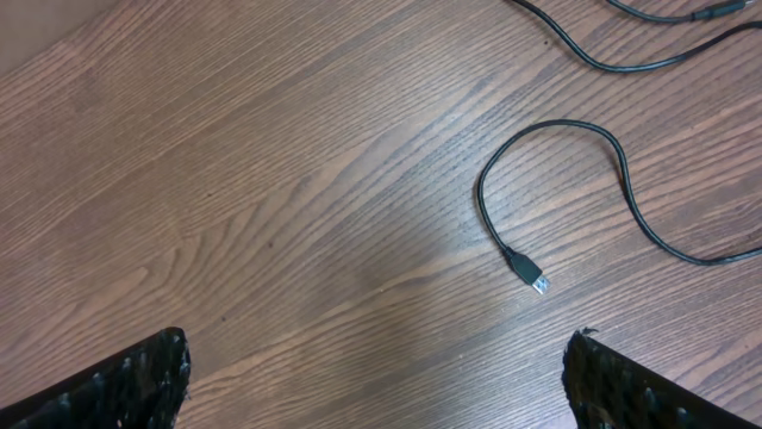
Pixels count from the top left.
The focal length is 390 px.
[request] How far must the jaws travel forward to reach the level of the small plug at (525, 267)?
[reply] The forward offset of the small plug at (525, 267) from the gripper's fingertips along the gripper's axis is 20.2 centimeters.
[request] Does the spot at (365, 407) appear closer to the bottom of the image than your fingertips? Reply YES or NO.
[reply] YES.
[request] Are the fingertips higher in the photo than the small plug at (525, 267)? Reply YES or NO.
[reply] NO.
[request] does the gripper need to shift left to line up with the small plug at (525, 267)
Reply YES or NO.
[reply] NO.
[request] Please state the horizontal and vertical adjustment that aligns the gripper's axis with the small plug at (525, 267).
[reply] The in-plane displacement from the gripper axis to the small plug at (525, 267) amounts to 12.1 centimeters right and 11.0 centimeters down.
